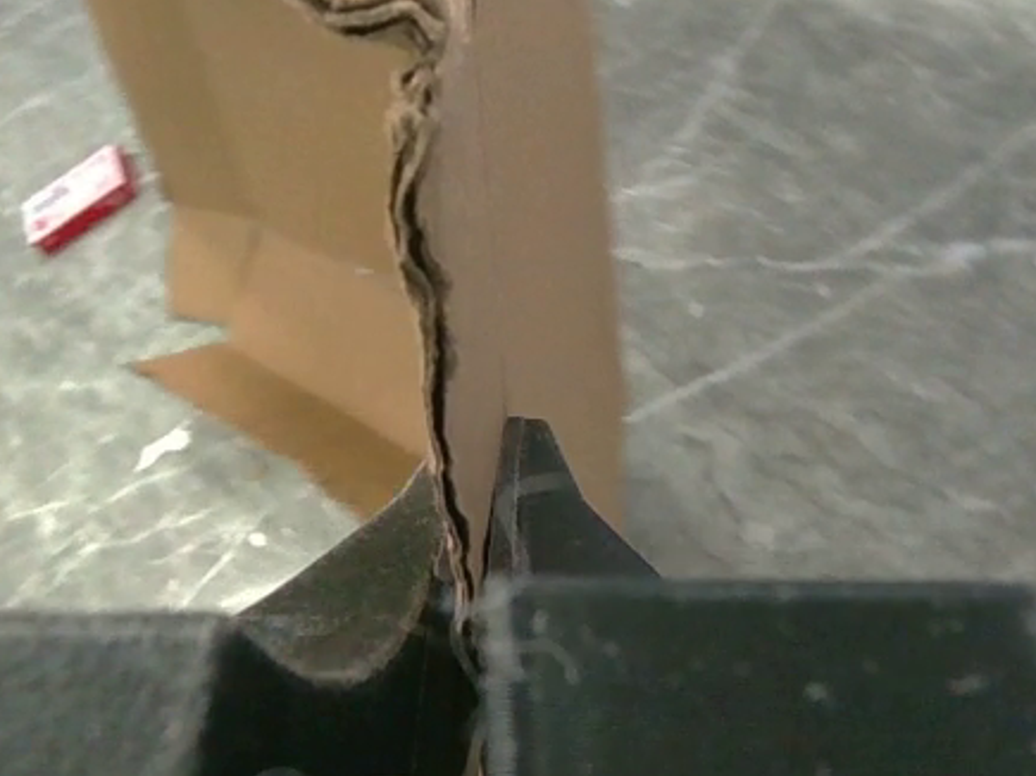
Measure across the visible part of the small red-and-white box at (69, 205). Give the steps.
True span ~ 7.7 cm
Opposite edges: (27, 235), (129, 165)
Apparent span = sqrt((129 - 27)**2 + (235 - 165)**2) = 124 px
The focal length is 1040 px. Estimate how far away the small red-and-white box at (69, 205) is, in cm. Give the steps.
Depth = focal length * true span / apparent span = 1040 * 7.7 / 124 = 64.6 cm
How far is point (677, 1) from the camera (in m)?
0.538
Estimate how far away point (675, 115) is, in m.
0.503
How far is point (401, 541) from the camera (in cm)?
9.5
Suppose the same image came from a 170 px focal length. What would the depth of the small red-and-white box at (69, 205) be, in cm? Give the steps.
Depth = focal length * true span / apparent span = 170 * 7.7 / 124 = 10.6 cm
